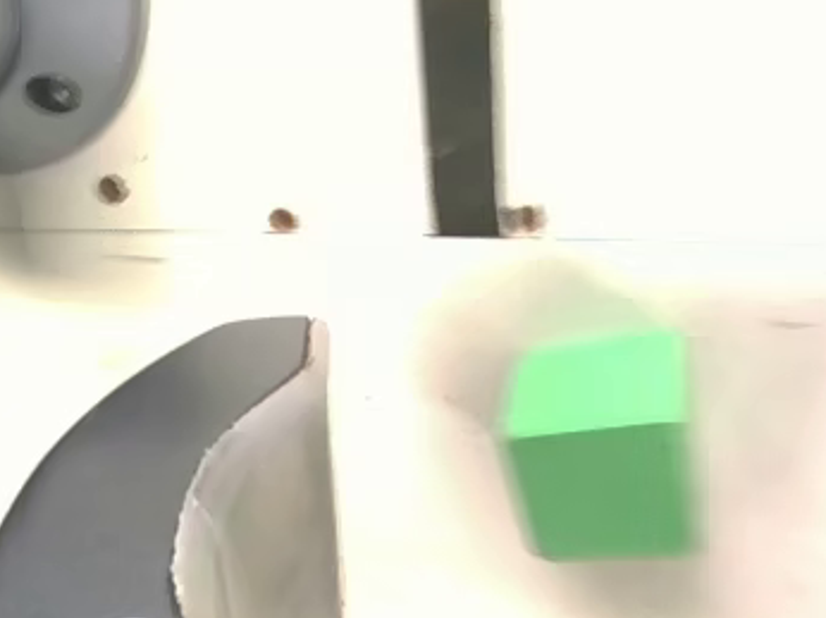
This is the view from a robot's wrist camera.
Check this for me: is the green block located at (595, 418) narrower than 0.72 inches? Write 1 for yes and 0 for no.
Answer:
0
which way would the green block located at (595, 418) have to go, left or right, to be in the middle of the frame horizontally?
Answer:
Left
